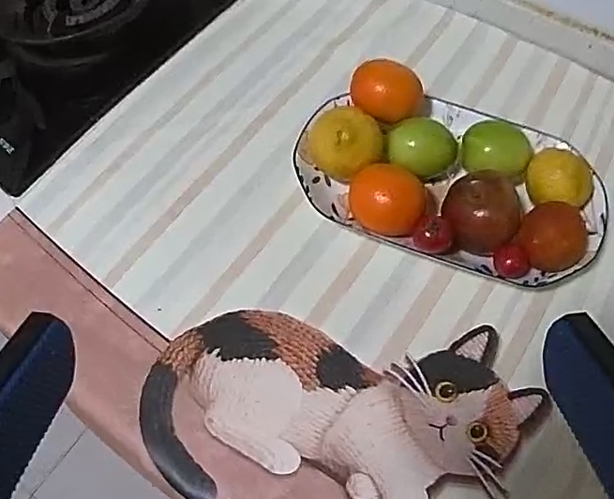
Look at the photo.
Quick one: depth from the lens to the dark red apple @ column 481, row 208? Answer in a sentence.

The image puts the dark red apple @ column 481, row 208 at a depth of 41.9 centimeters.

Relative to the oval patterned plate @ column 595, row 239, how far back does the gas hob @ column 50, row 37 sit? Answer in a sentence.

The difference in camera distance, the gas hob @ column 50, row 37 minus the oval patterned plate @ column 595, row 239, is 13.5 centimeters.

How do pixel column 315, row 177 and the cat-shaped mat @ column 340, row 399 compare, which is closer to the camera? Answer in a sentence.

Weighing pixel column 315, row 177 against the cat-shaped mat @ column 340, row 399 for camera distance, the nearer is the cat-shaped mat @ column 340, row 399.

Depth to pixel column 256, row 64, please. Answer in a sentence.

Looking through the camera, pixel column 256, row 64 is about 58.5 centimeters away.

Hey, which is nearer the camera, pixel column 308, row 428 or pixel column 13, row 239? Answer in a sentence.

In this photo, of pixel column 308, row 428 and pixel column 13, row 239, the one closer to the camera is pixel column 308, row 428.

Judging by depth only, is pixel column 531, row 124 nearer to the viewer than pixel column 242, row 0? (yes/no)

yes

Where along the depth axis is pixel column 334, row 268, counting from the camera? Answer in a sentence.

From the look of it, pixel column 334, row 268 is 47.1 centimeters from the camera.

